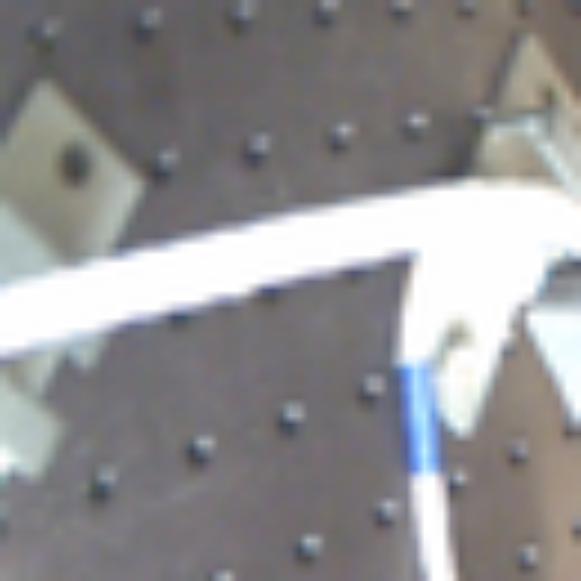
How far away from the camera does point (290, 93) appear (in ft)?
0.74

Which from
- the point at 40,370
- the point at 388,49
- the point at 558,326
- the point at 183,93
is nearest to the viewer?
the point at 558,326

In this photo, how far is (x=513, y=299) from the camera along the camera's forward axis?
25.0 cm

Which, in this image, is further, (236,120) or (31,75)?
(236,120)

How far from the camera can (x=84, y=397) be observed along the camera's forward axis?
0.646ft

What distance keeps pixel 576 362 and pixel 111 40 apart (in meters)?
0.12

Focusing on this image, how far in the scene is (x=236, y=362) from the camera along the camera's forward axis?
0.708ft

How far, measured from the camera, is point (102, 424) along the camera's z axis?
199 mm

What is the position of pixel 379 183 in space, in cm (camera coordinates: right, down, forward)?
(2.3, -2.1, 23.9)

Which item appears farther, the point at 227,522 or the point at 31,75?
the point at 227,522

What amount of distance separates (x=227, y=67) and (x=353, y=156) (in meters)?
0.04

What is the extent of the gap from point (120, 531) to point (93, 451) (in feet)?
0.05

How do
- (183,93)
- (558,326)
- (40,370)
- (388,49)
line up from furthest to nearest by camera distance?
(388,49) > (183,93) > (40,370) > (558,326)

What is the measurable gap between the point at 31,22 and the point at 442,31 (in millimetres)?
114

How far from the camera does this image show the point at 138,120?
8.06 inches

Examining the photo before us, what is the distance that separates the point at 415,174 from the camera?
245mm

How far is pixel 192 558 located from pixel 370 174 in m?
0.09

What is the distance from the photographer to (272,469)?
22.0 centimetres

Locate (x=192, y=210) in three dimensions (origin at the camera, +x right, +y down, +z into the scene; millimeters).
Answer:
(-22, -14, 211)

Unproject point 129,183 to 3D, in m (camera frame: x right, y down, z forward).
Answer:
(-0.034, -0.017, 0.197)

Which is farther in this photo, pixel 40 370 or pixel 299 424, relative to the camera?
pixel 299 424

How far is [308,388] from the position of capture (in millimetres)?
226

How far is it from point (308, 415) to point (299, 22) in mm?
72
